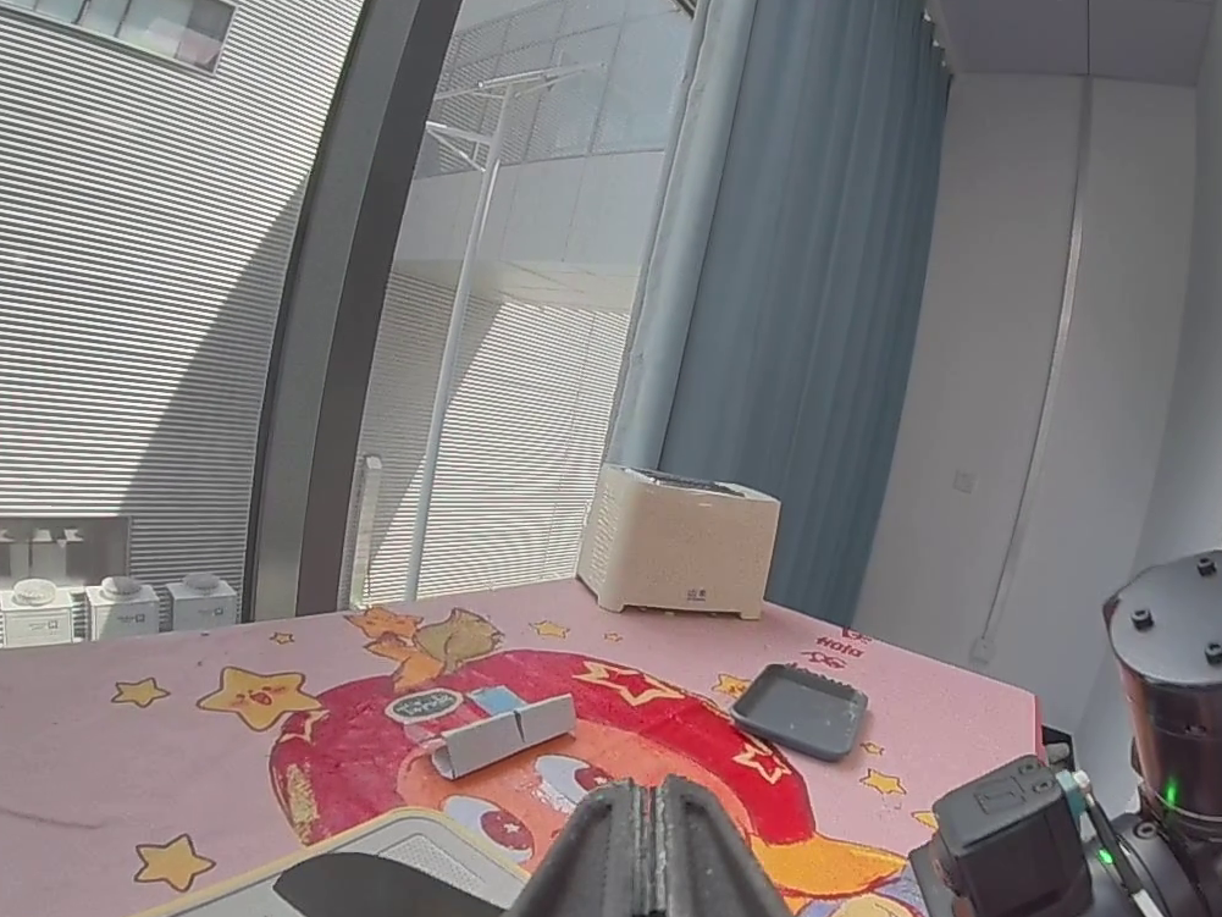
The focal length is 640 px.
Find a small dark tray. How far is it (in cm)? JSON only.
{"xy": [802, 707], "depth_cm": 56.6}
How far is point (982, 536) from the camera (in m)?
2.636
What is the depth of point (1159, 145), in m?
2.142
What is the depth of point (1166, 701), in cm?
12.3
